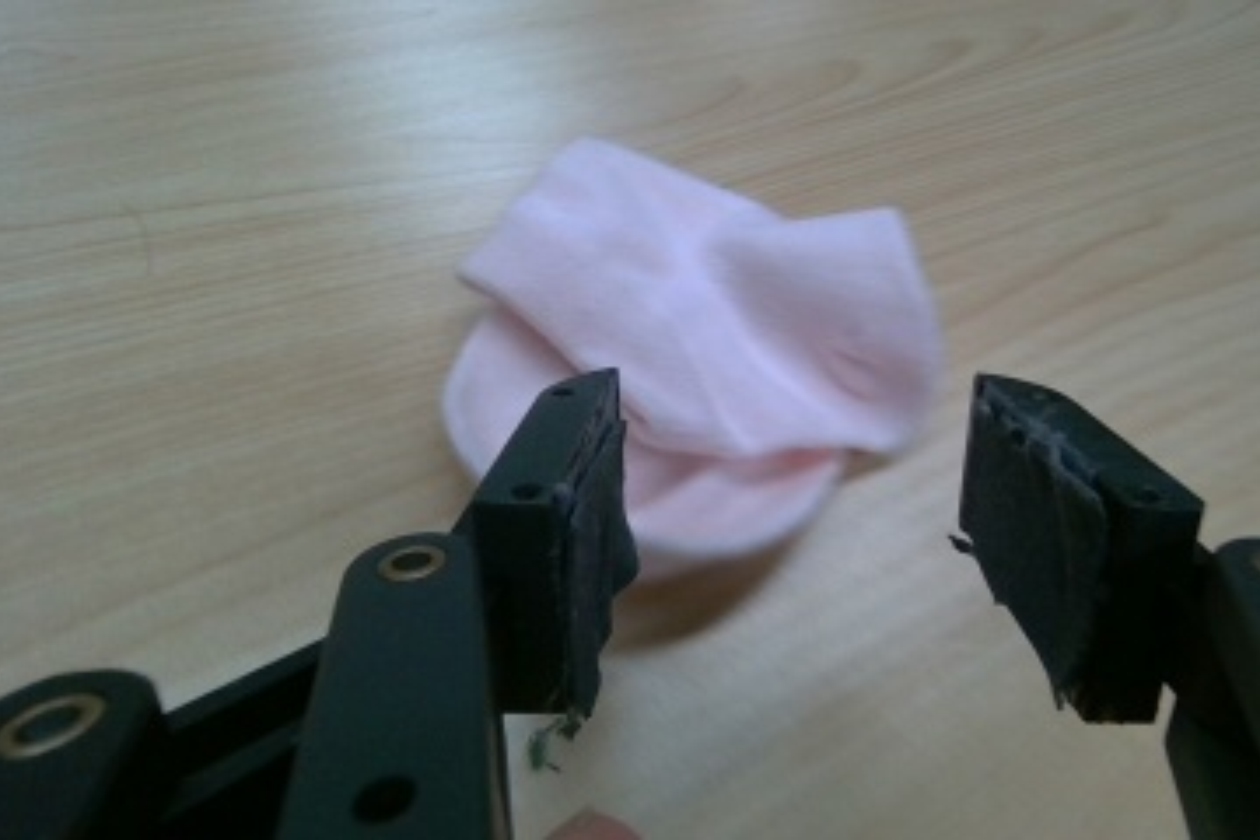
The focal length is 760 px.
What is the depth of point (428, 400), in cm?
14.8
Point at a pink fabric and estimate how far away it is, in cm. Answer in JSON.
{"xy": [754, 313], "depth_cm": 15.7}
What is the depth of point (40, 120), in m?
0.17
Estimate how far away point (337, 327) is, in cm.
15.4
